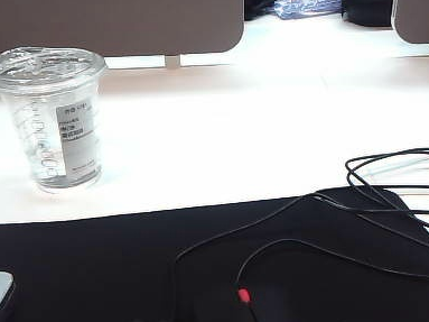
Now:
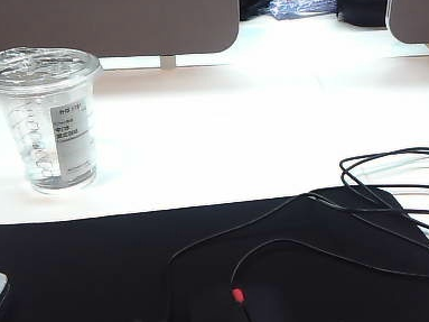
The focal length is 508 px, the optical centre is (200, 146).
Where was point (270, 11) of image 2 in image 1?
[275, 11]
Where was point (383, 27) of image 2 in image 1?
[389, 27]
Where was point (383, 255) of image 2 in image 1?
[389, 256]
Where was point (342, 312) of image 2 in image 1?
[348, 313]
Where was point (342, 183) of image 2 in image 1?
[348, 183]
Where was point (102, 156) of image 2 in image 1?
[107, 155]
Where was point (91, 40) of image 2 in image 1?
[95, 40]
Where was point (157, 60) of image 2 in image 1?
[162, 59]
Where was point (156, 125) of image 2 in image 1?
[160, 124]
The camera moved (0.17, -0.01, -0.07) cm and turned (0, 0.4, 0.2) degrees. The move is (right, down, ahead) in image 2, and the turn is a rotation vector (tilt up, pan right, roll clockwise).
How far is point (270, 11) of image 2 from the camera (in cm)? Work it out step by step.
Same point in image 1: (275, 11)
Lens distortion: small
With the camera's turn undone = (275, 11) rotated by (0, -0.4, -0.2) degrees = (271, 11)
Disparity in x = 271 - 270 = 1 px, too small to triangulate
Estimated depth ≈ 96.3 cm
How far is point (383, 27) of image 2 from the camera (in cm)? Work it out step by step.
Same point in image 1: (389, 27)
Lens distortion: small
With the camera's turn undone = (389, 27) rotated by (0, -0.4, -0.2) degrees = (385, 27)
Disparity in x = 385 - 383 = 2 px, too small to triangulate
Estimated depth ≈ 85.8 cm
